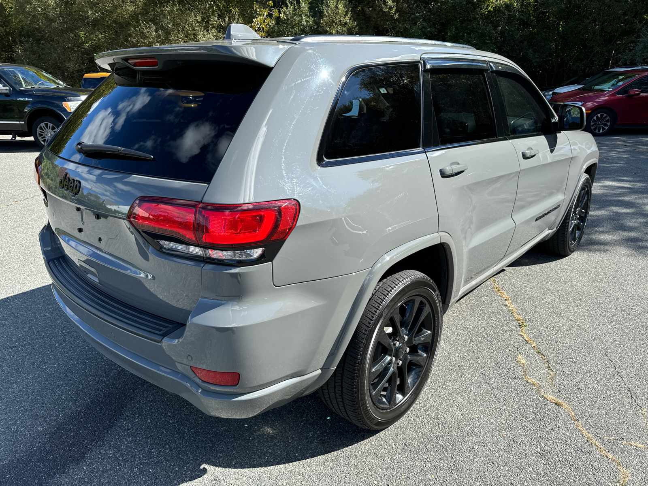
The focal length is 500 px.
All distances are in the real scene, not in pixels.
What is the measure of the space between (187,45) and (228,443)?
188 centimetres

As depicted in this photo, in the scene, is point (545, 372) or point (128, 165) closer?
point (128, 165)

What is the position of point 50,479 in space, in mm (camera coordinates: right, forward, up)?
(-1210, 2193, -1049)

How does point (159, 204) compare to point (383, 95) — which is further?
point (383, 95)

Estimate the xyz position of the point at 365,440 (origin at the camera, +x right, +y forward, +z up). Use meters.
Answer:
(0.21, 2.47, -0.99)

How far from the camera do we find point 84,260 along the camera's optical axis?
7.70 ft

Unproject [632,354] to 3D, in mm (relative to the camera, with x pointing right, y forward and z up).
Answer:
(1977, 3170, -714)

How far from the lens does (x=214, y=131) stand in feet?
6.30

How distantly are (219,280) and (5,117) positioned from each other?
35.5 ft

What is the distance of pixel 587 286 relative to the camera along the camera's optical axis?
4.13 metres

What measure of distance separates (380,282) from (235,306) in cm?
78

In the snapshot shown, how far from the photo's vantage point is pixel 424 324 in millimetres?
2713

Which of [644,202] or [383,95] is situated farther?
[644,202]

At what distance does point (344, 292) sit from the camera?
2.05 m

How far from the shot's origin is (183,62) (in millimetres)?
2080

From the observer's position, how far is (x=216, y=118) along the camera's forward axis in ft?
6.38

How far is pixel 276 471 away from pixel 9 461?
4.06 feet

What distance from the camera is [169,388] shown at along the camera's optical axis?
2043 mm

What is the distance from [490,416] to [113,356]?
191 centimetres

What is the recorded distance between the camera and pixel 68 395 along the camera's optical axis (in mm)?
2736

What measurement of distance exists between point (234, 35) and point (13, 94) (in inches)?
396

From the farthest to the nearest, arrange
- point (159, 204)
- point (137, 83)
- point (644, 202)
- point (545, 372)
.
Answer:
point (644, 202) → point (545, 372) → point (137, 83) → point (159, 204)

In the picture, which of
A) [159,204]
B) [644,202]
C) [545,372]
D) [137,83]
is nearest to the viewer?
[159,204]
